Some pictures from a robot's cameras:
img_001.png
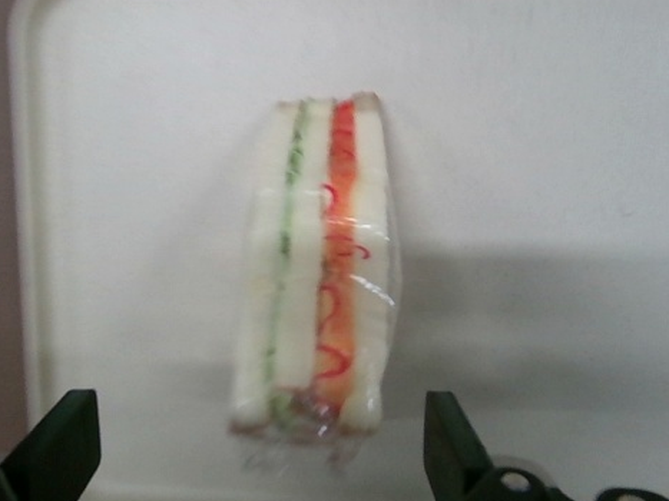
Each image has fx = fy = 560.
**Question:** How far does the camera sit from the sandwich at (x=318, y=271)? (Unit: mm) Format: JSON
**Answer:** {"value_mm": 188}

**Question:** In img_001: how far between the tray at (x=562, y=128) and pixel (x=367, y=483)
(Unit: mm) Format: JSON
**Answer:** {"value_mm": 195}

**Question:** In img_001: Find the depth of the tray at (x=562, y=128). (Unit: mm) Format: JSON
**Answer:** {"value_mm": 253}

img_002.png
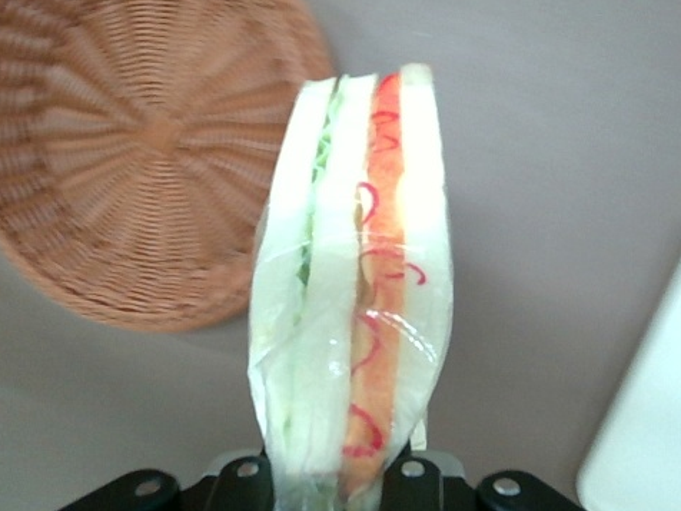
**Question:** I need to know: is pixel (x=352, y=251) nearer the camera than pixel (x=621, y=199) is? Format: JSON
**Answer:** {"value": true}

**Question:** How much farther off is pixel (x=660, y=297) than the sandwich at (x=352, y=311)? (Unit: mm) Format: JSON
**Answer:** {"value_mm": 267}

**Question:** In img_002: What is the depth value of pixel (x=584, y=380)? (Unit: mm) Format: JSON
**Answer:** {"value_mm": 423}

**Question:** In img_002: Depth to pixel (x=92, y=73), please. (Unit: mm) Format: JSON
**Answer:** {"value_mm": 450}

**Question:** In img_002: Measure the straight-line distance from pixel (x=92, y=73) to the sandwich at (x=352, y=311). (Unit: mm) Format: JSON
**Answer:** {"value_mm": 405}

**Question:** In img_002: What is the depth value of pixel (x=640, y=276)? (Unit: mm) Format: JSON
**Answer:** {"value_mm": 401}

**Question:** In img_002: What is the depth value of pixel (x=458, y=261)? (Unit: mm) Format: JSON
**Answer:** {"value_mm": 428}

